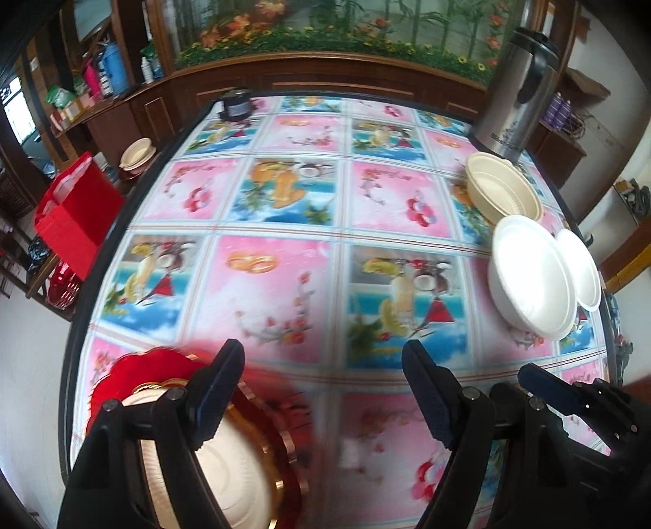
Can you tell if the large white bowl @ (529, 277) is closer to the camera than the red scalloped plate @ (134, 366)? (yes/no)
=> No.
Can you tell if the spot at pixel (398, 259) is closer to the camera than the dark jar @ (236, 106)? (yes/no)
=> Yes.
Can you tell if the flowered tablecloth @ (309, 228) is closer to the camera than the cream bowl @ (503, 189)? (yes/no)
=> Yes.
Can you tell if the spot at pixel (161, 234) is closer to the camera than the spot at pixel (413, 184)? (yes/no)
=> Yes.
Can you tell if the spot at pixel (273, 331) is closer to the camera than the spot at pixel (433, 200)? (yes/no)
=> Yes.
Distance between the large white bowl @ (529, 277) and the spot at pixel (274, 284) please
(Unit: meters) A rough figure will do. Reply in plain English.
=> Roughly 0.32 m.
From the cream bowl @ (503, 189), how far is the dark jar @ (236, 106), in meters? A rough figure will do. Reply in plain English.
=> Somewhere around 0.50 m.
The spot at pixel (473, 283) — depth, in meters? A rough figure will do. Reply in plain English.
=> Around 0.25 m.
